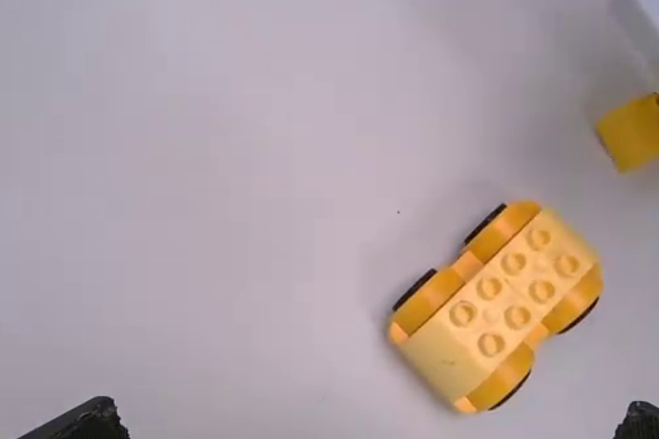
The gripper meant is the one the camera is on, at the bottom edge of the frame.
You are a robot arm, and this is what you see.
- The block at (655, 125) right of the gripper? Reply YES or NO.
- YES
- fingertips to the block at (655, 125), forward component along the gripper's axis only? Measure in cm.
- about 18.6 centimeters
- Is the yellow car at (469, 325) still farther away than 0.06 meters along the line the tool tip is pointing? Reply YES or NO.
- YES
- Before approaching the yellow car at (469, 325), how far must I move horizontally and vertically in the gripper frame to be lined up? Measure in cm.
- 4.0 centimeters right, 4.3 centimeters down
